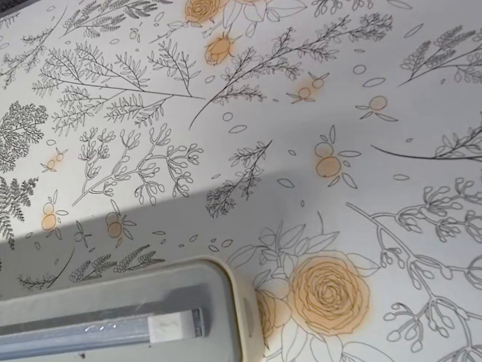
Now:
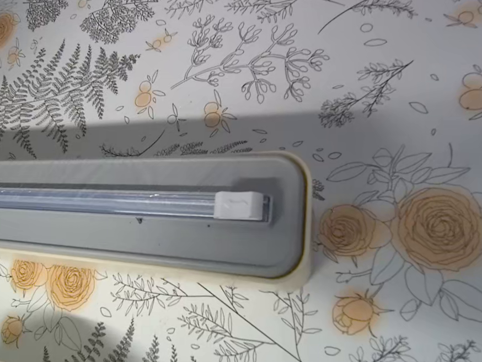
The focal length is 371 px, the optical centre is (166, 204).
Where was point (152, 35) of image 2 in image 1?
[45, 156]
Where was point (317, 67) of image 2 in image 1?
[195, 161]
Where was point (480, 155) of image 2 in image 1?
[344, 218]
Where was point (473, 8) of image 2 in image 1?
[308, 83]
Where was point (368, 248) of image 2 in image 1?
[274, 327]
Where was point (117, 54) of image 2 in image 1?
[17, 181]
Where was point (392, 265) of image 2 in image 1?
[297, 339]
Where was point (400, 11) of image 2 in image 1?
[251, 96]
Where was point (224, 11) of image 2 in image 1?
[105, 121]
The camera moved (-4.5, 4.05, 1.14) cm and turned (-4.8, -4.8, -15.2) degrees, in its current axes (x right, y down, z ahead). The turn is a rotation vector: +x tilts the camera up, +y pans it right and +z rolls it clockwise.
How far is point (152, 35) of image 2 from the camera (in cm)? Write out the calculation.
Match in image 1: (45, 156)
Lens distortion: small, but non-square pixels can throw off triangulation
Depth by eye ≈ 28.6 cm
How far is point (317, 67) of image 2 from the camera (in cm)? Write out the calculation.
Match in image 1: (195, 161)
Lens distortion: small, but non-square pixels can throw off triangulation
Depth by eye ≈ 22.8 cm
